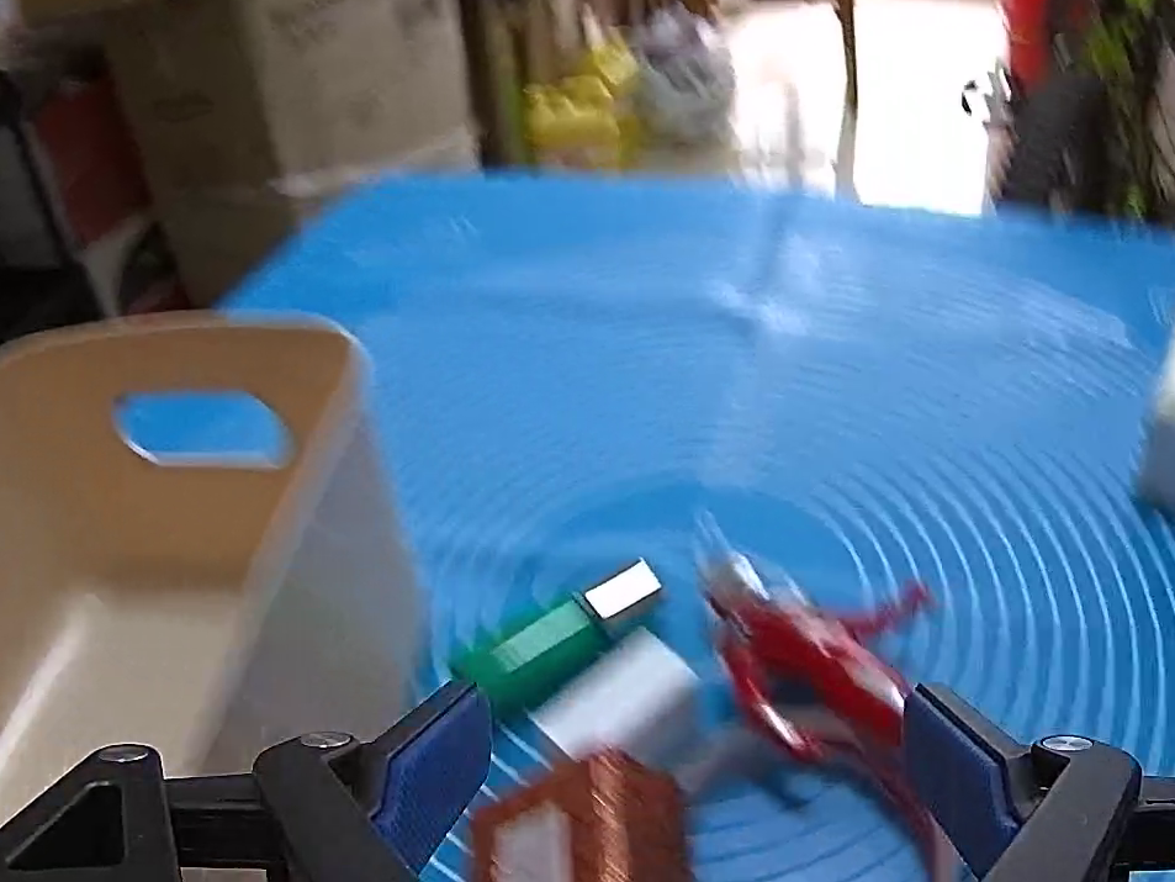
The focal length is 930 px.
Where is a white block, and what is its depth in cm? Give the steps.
Position in the image: (622, 695)
Edges: (591, 669), (669, 766)
Apparent span = √((669 - 591)² + (766 - 669)²) = 124 px
Actual span ≈ 3.7 cm
Depth = focal length × actual span / apparent span = 930 × 3.7 / 124 = 27.8 cm
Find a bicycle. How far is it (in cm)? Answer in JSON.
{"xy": [1109, 30], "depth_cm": 80.0}
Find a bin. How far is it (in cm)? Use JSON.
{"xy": [37, 558], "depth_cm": 30.9}
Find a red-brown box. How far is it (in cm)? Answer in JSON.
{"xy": [591, 855], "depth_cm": 20.5}
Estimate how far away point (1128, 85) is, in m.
0.793
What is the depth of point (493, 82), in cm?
121.4
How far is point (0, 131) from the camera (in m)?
0.742
